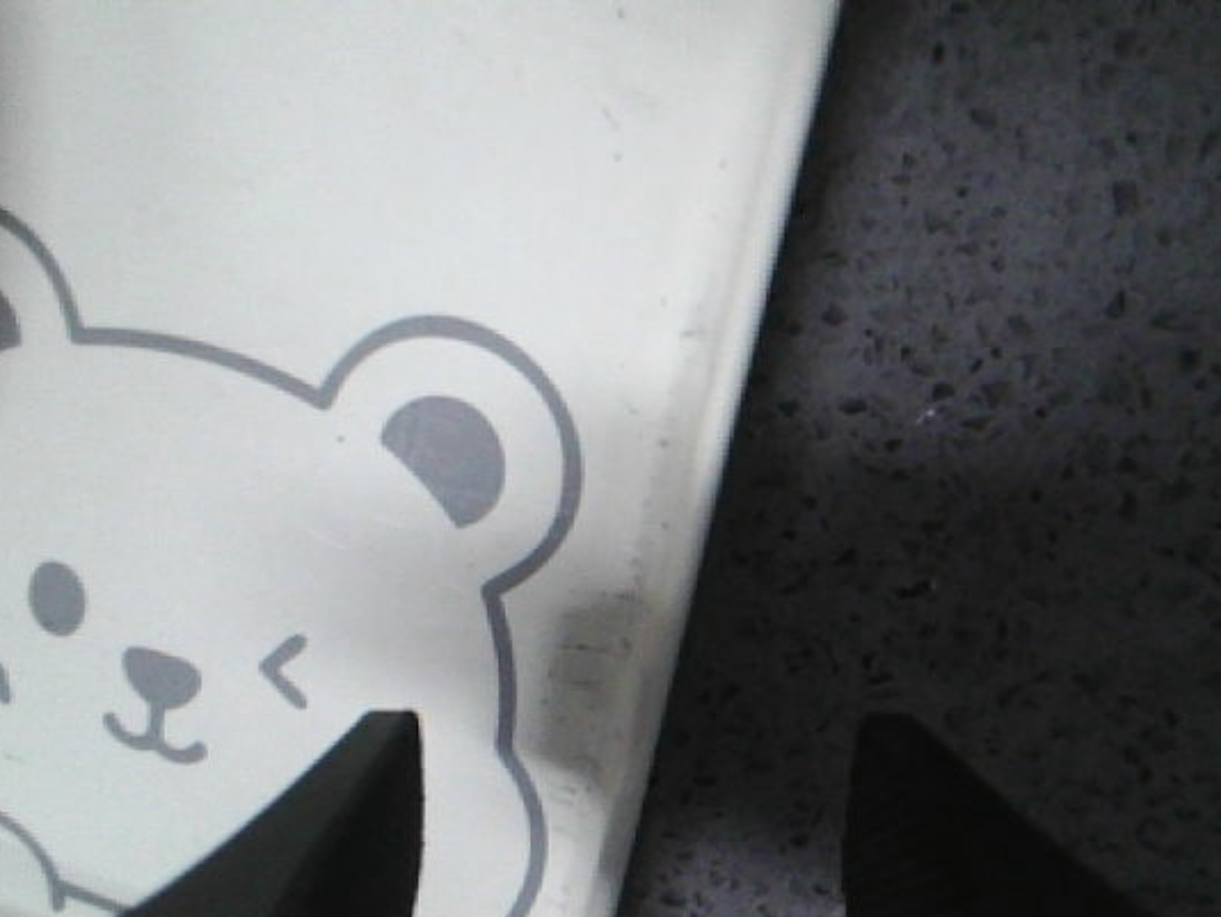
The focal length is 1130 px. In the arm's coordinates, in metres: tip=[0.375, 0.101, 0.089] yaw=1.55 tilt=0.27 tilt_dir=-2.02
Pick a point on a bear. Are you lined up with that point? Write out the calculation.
Bear: at (193, 554)
Going straight down, the gripper lands at: (671, 721)
Error right in the picture ≈ -0.064 m
Error up in the picture ≈ 0.015 m
Picture right, in the arm's axes = (cos(yaw), sin(yaw)) = (cos(1.55), sin(1.55)) = (0.021, 1.000)
Picture up, in the arm's axes = (-sin(yaw), cos(yaw)) = (-1.000, 0.021)
Move = error right × picture right + error up × picture up = -0.064 × (0.021, 1.000) + 0.015 × (-1.000, 0.021) = (-0.016, -0.064) m
Goal = tip + move = (0.375, 0.101) + (-0.016, -0.064) = (0.359, 0.037) m
Length of the move = √((-0.016)² + (-0.064)²) = 0.066 m
Lined up (within 0.02 m)? 0.066 ≥ 0.02, so no
